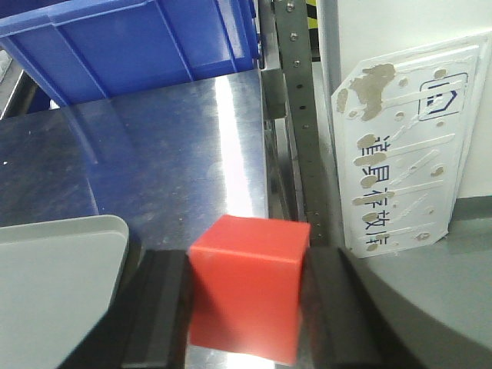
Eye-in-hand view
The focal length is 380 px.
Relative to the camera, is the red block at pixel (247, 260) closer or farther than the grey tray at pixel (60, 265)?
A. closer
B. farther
A
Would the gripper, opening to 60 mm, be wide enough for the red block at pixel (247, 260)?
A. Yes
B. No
A
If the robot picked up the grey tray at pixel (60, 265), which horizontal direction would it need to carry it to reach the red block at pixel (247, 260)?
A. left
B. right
B
